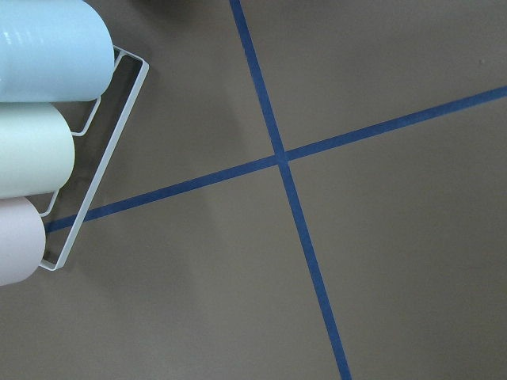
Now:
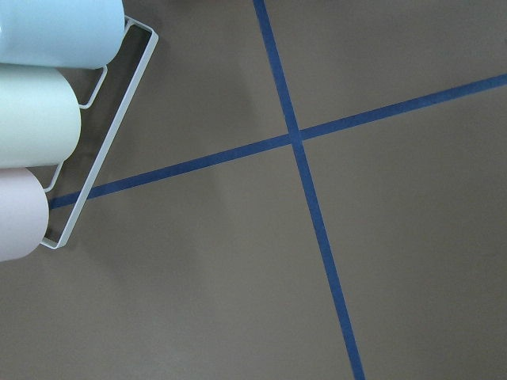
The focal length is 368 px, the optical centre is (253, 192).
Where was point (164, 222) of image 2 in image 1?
[157, 243]
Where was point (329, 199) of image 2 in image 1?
[316, 217]
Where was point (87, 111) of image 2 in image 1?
[82, 138]
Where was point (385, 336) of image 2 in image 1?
[373, 348]
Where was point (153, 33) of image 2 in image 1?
[143, 63]
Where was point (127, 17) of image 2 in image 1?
[118, 49]
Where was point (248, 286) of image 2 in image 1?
[240, 303]
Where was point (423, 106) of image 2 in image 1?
[403, 126]
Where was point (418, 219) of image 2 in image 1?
[402, 234]
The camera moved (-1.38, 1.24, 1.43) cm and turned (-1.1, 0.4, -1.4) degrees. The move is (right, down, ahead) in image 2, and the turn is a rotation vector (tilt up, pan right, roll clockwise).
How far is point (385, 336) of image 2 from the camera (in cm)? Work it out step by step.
Match in image 1: (373, 348)
Lens distortion: small
Without the rotation = (373, 348) rotated by (1.1, -0.4, 1.4) degrees = (366, 342)
Disparity in x = 366 - 385 = -19 px
Pixels from centre = 366 - 253 = 113 px
Depth = (focal length * move right - pixels from centre * move ahead) / disparity = (368 * (-1.38) - 113 * 1.43) / (-19) = (-507.84 - 161.59) / (-19) = -669.43 / (-19) = 35.2 cm
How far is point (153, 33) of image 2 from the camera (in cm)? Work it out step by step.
Match in image 1: (143, 63)
Lens distortion: small
Without the rotation = (143, 63) rotated by (1.1, -0.4, 1.4) degrees = (143, 52)
Disparity in y = 52 - 33 = 19 px
Pixels from centre = 52 - 192 = -140 px
Depth = (focal length * move down - pixels from centre * move ahead) / disparity = (368 * 1.24 - (-140) * 1.43) / 19 = (456.32 - (-200.2)) / 19 = 656.52 / 19 = 34.6 cm
